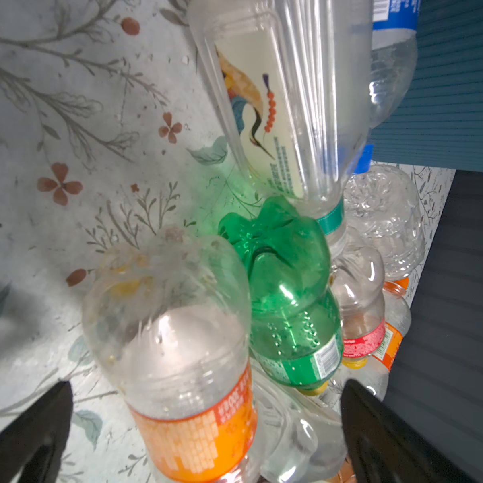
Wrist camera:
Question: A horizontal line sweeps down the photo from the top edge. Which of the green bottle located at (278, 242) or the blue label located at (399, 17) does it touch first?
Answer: the blue label

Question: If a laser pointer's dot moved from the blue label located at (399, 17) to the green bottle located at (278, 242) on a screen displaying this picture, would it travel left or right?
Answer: left

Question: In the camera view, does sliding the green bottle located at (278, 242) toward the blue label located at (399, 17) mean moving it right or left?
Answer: right

